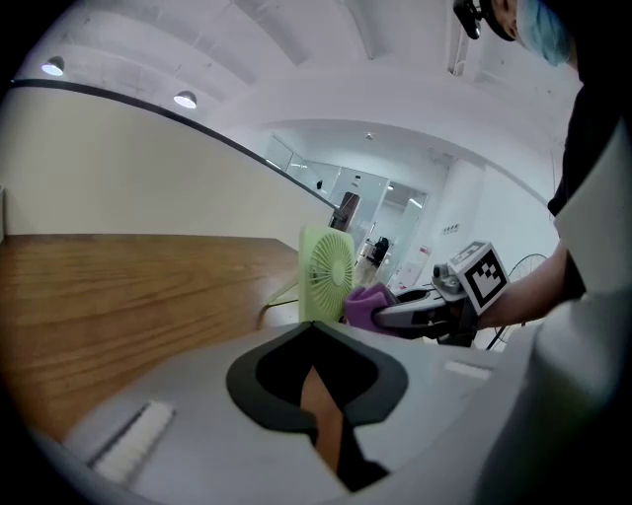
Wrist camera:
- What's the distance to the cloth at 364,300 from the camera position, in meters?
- 0.201 meters
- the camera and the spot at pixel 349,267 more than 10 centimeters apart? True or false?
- true
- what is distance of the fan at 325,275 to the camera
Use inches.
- 7.4 inches
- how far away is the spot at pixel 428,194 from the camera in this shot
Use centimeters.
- 264.3 centimeters
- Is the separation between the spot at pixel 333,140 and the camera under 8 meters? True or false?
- true
